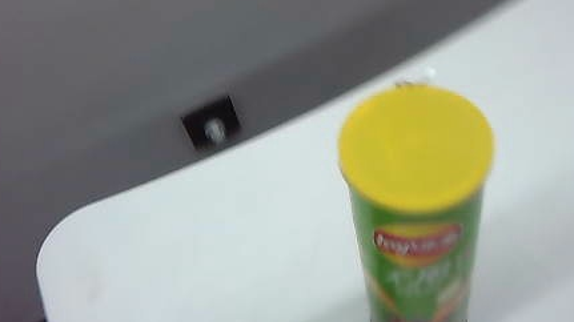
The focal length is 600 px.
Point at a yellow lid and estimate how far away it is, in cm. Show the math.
Position in the image: (416, 141)
Edges: (338, 149), (492, 149)
Span in the image = 492 − 338 = 154 px
True span ≈ 7.0 cm
Distance from the camera = focal length × true span / span in the image = 600 × 7.0 / 154 = 27.3 cm
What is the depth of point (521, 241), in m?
0.46
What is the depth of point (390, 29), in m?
1.06
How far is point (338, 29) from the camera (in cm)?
100.6
